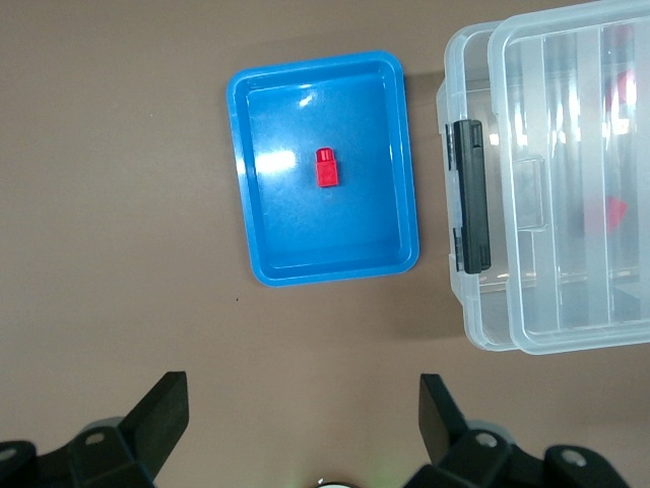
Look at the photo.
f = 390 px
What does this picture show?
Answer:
A small red object sits in a shallow blue tray on a brownish surface, beside a clear plastic box, with dark gripper parts at the bottom edge.
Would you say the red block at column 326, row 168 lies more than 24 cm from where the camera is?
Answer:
Yes.
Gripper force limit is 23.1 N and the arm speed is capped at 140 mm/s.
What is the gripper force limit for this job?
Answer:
23.1 N
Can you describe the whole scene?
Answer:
A plain tan-brown surface holds a shallow blue tray with a small red object inside it. To the right is a translucent plastic box with a dark latch and some reddish shapes showing through it, cut off by the edge of the photo. Two black gripper fingers reach in from the bottom corners.
